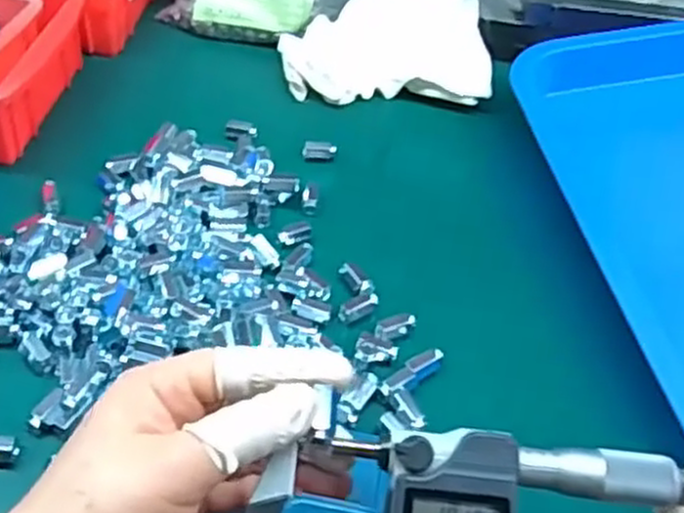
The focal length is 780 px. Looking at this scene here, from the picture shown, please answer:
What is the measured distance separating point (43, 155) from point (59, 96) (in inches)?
2.59

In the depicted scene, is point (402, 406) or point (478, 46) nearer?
point (402, 406)

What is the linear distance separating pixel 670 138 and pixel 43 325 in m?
0.444

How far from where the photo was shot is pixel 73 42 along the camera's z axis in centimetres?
53.0

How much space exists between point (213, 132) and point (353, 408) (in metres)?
0.237

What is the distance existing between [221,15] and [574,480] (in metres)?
0.454

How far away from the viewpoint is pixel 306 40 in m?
0.579

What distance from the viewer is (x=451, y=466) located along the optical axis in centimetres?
27.2

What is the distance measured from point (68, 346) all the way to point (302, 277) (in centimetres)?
13.2

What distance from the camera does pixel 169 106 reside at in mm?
559

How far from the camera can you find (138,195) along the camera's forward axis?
0.462 m

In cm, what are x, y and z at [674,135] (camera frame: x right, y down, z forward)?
(23.9, -8.8, 57.1)

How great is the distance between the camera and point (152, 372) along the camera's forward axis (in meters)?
0.282

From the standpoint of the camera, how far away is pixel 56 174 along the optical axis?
19.29 inches

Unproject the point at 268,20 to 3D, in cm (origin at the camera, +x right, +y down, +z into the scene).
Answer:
(-5.8, -18.6, 60.1)

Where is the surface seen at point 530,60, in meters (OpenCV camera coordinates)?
(0.132, -0.138, 0.549)

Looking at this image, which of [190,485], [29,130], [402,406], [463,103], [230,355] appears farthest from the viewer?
[463,103]

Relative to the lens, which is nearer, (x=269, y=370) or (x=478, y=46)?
(x=269, y=370)

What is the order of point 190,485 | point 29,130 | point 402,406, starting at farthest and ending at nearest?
point 29,130 → point 402,406 → point 190,485

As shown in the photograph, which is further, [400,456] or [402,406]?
[402,406]

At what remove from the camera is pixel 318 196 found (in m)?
0.493

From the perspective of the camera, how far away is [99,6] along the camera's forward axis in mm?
541

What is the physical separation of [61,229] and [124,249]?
44 mm
